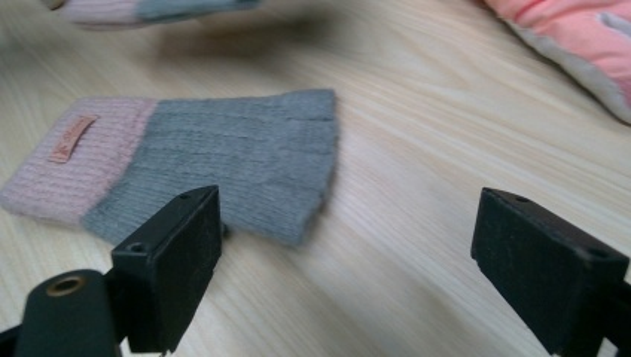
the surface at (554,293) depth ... 3 inches
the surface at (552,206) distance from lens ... 5 inches
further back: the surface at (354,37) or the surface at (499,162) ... The surface at (354,37)
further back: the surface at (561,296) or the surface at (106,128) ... The surface at (106,128)
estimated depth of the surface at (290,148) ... 6 inches
